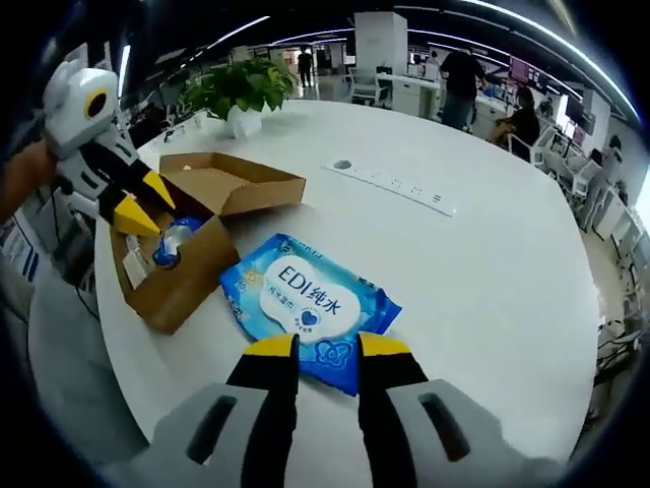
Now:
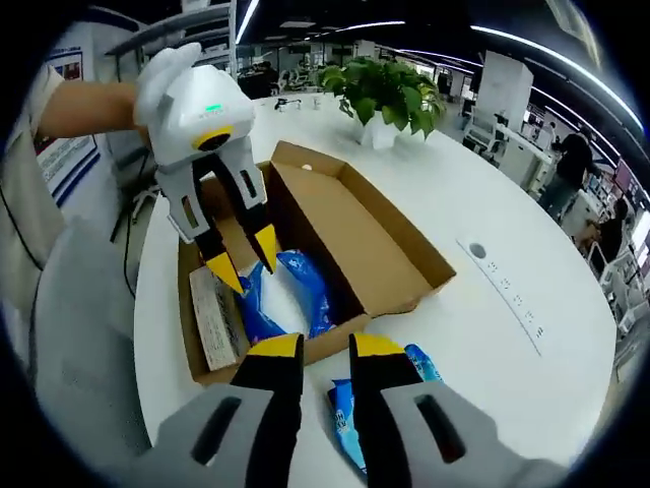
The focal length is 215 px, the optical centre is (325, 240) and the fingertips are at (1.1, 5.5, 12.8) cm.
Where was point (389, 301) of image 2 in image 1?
[243, 208]
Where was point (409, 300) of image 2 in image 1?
[266, 206]
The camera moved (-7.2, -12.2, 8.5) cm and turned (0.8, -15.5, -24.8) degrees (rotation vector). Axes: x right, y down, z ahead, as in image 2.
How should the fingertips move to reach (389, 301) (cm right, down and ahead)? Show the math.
Same point in image 1: (243, 208)
Lens distortion: too large to triangulate
Depth by eye ~ 19.1 cm
Right of the camera ~ 6.0 cm
Down from the camera ~ 5.8 cm
From the fingertips = (right, down, depth) - fingertips = (6.0, 5.8, 19.1) - (1.1, 5.5, 12.8) = (4.9, 0.3, 6.3) cm
Between the fingers? no
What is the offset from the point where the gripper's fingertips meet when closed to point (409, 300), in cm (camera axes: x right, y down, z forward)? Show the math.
Same point in image 1: (266, 206)
Lens distortion: too large to triangulate
Depth by eye ~ 21.0 cm
Right of the camera ~ 9.0 cm
Down from the camera ~ 6.4 cm
From the fingertips = (right, down, depth) - fingertips = (9.0, 6.4, 21.0) - (1.1, 5.5, 12.8) = (7.9, 0.9, 8.2) cm
Between the fingers? no
